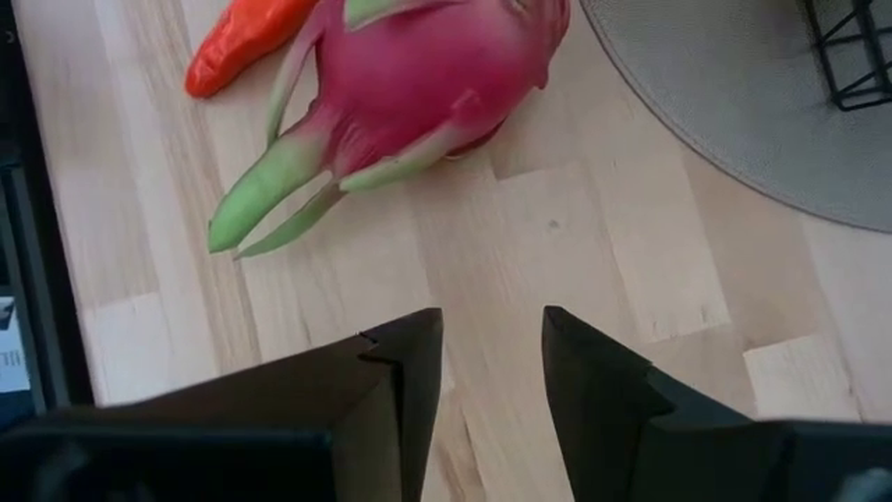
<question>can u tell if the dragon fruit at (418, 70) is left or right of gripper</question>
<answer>Left.</answer>
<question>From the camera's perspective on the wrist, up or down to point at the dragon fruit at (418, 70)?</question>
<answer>Up.</answer>
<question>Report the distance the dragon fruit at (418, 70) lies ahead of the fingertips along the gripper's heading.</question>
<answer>0.069 metres.</answer>
